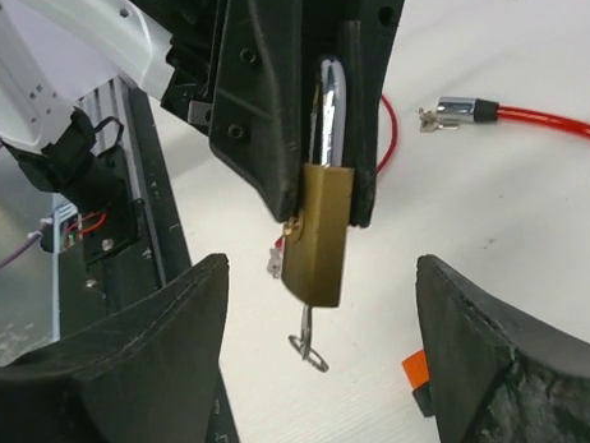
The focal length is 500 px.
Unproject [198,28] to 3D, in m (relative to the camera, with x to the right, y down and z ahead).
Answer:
(-0.054, -0.109, 0.280)

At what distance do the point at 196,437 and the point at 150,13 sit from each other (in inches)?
9.67

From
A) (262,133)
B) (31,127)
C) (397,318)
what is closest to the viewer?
(262,133)

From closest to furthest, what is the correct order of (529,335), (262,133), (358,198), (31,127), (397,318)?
(529,335), (358,198), (262,133), (397,318), (31,127)

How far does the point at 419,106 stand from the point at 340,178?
1.485 feet

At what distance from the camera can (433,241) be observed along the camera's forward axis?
17.53 inches

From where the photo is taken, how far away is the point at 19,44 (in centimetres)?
46.5

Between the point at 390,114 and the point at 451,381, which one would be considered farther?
the point at 390,114

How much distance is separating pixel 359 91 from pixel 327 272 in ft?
0.193

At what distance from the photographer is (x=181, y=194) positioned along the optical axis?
0.621 m

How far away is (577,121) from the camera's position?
446 mm

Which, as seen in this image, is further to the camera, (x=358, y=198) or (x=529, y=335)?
(x=358, y=198)

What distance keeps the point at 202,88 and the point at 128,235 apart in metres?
0.332

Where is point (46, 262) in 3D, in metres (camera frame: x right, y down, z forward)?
(-0.308, 0.050, 0.639)

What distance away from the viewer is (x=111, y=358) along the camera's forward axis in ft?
0.247

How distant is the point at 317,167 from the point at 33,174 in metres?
0.538

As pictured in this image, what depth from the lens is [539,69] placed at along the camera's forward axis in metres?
0.515

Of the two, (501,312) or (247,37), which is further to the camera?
(247,37)

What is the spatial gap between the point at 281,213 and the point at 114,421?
0.257 feet

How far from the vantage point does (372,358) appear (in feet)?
1.333

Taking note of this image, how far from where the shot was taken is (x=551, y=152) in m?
0.450

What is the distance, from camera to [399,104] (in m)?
0.565

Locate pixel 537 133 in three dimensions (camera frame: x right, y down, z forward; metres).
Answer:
(0.236, -0.086, 0.469)
